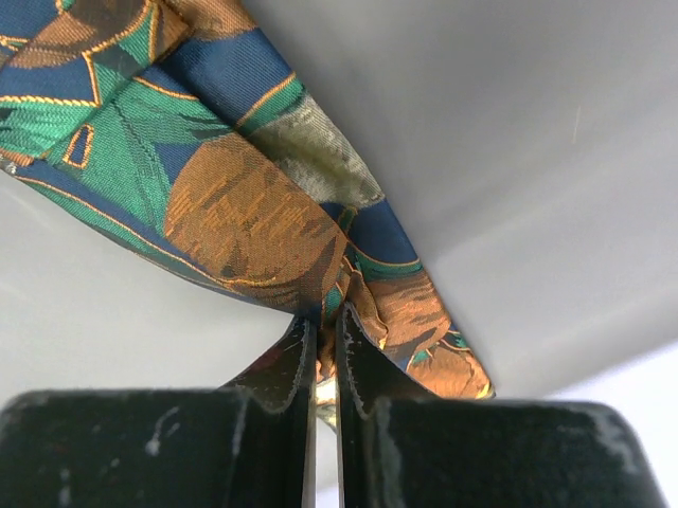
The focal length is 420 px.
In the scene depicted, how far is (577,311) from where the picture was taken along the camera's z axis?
0.594ft

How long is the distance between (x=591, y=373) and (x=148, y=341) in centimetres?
22.2

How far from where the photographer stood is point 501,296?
0.165 m

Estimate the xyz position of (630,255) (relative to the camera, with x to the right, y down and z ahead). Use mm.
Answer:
(114, -1, 161)

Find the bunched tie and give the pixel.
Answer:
(245, 212)

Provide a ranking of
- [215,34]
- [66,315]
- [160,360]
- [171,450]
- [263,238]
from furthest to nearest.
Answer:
[160,360]
[66,315]
[263,238]
[215,34]
[171,450]

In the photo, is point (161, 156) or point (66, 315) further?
point (66, 315)

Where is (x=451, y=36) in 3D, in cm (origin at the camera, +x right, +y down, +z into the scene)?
(2.6, -5.1, 9.6)

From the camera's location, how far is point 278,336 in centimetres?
15.9

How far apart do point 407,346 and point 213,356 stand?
76 mm

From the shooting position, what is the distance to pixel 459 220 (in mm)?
134

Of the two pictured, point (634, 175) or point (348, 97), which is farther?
point (634, 175)

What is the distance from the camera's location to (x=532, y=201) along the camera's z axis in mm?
134

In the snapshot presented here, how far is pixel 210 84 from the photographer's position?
94 millimetres

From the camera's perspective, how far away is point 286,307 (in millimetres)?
125

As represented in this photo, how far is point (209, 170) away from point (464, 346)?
0.132 meters

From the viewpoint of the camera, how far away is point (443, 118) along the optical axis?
0.109 m

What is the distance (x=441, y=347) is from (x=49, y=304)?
14.4 cm
